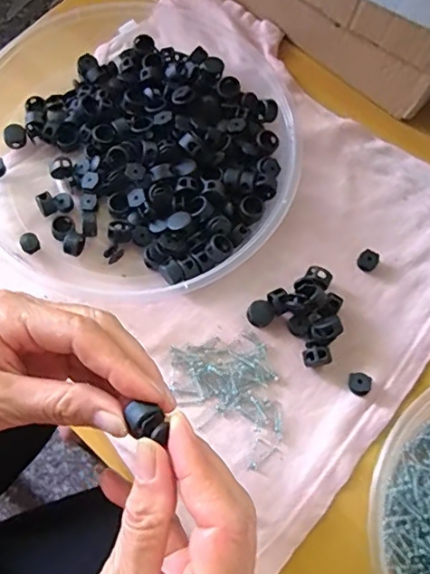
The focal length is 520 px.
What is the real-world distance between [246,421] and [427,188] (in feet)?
0.713

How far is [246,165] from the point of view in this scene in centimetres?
37.5

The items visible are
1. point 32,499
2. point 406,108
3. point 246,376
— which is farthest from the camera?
point 32,499

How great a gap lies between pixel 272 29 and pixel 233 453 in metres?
0.333

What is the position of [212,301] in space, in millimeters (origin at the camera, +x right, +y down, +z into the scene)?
(-5, 10, 361)

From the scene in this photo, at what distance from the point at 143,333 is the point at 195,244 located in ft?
0.228

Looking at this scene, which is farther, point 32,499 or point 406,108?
point 32,499

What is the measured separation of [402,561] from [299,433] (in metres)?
0.089

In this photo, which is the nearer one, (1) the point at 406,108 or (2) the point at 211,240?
(2) the point at 211,240

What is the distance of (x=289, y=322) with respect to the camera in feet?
1.175

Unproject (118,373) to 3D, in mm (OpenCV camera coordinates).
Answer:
(-43, 37, 219)

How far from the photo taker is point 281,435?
339 millimetres

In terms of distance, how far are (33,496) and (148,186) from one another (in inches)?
12.95

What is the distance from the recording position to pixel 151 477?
209mm

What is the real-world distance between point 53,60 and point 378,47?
0.777 ft

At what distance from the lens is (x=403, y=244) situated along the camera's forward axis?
391 mm

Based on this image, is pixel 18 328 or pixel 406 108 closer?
pixel 18 328

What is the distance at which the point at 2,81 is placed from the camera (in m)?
0.363

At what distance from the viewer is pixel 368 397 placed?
35.3 cm

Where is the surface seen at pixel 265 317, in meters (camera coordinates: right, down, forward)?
(0.031, 0.020, 0.357)

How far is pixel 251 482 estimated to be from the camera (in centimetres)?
32.8

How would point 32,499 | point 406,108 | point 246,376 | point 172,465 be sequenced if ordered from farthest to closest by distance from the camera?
point 32,499 > point 406,108 > point 246,376 > point 172,465

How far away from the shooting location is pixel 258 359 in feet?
1.148
